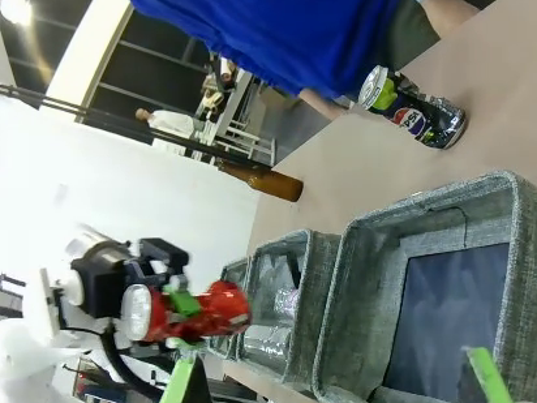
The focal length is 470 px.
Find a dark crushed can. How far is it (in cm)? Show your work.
Position in the image: (434, 121)
Opposite edges: (366, 81), (459, 136)
Span in the image = √((459 - 366)² + (136 - 81)²) = 108 px
Real span ≈ 13.2 cm
Distance = focal length · real span / span in the image = 470 · 13.2 / 108 = 57.4 cm
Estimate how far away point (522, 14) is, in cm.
49.4
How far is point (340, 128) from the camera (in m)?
0.945
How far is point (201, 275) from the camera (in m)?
2.228
